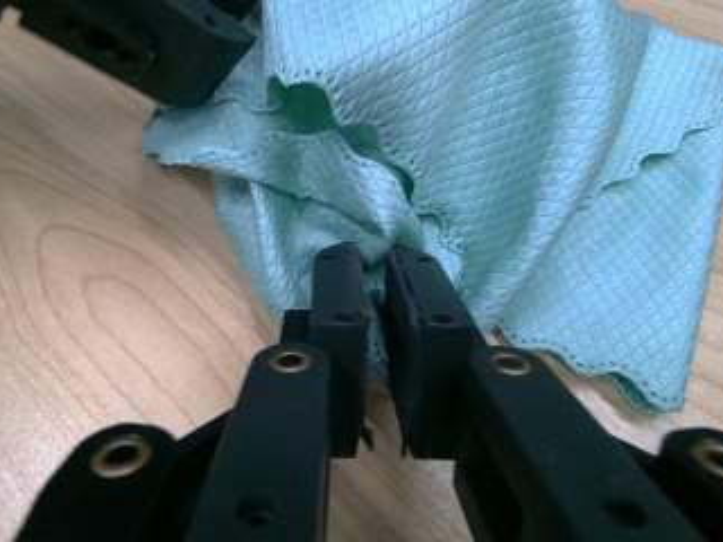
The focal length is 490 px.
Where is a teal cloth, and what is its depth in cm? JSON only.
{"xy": [495, 134], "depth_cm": 9.6}
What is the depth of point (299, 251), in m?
0.100
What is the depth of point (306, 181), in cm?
9.8
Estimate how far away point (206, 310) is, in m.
0.116
